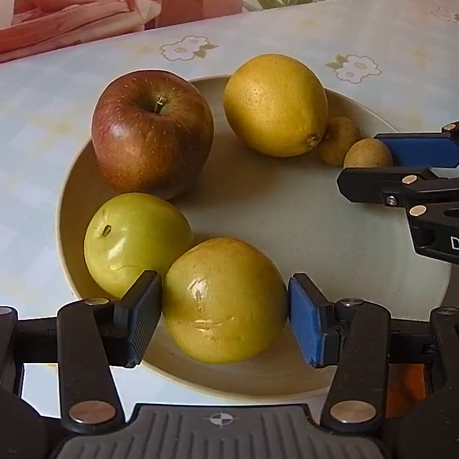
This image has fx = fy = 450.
Input: On screen, must the lemon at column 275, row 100 move down or up to reach the plate at column 285, row 207?
Output: down
Input: To get the red apple over to the lemon, would it have to go right or left in the image?
Output: right
Input: in this photo, which way does the red apple have to slide to end up at the plate at column 285, row 207: right or left?
Output: right
Input: Picture-wise, does getting the red apple to the plate at column 285, row 207 require moving it down or up?
Output: down
Input: is a 100 mm opening between the fingers too small for the lemon? (Y/N)
Output: N
